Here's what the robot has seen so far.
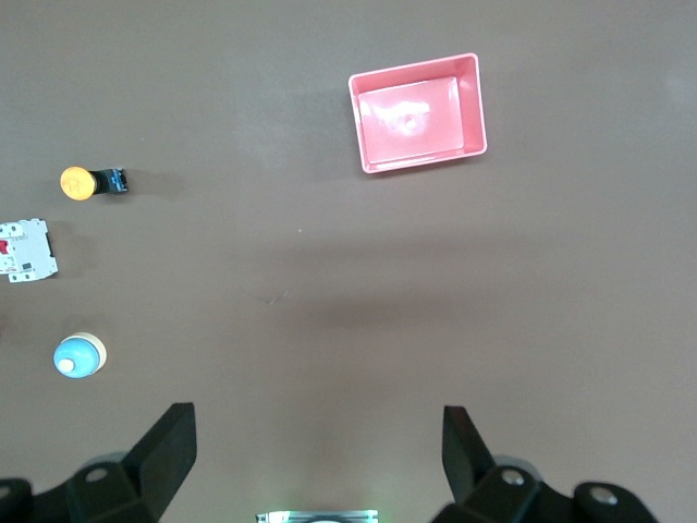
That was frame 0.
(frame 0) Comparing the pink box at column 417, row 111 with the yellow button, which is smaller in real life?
yellow button
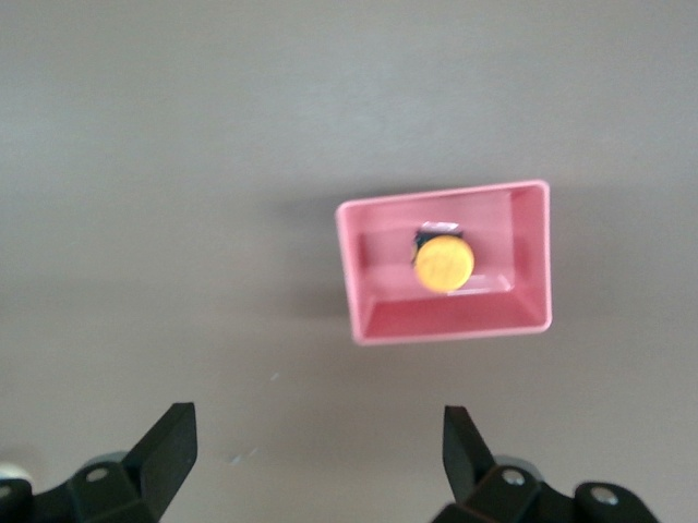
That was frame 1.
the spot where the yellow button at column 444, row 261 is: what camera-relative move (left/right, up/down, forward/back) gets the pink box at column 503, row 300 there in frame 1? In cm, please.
left: 6.7 / up: 3.3 / back: 7.3
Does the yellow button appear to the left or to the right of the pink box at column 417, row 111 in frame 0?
left
